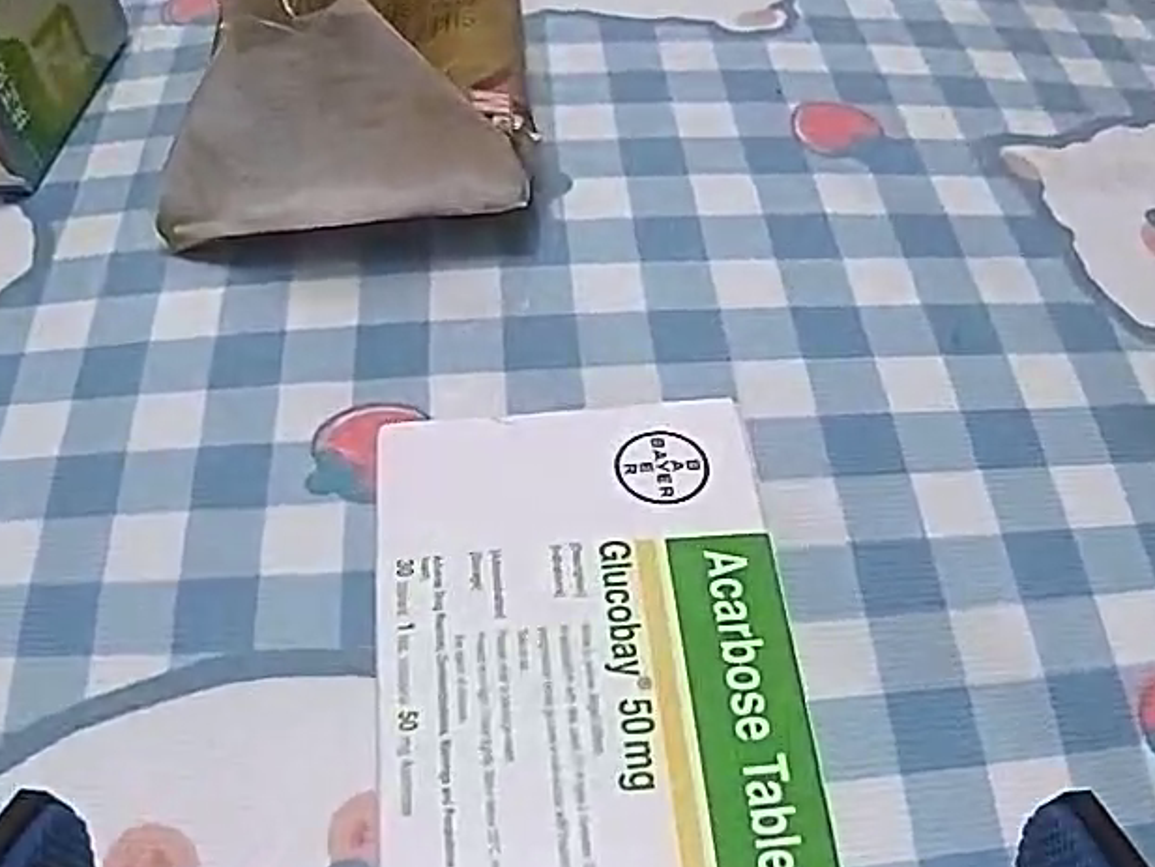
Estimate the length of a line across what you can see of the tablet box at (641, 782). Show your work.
Actual span ≈ 5.9 cm
Opposite edges: (381, 803), (818, 769)
Apparent span = sqrt((818 - 381)^2 + (803 - 769)^2) = 438 px
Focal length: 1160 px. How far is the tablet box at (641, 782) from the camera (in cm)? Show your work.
Distance = focal length * actual span / apparent span = 1160 * 5.9 / 438 = 15.6 cm
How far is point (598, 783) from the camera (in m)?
0.151
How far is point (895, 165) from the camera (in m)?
0.265
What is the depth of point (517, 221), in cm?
25.1
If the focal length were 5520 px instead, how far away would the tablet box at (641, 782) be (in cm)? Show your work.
Distance = focal length * actual span / apparent span = 5520 * 5.9 / 438 = 74.4 cm
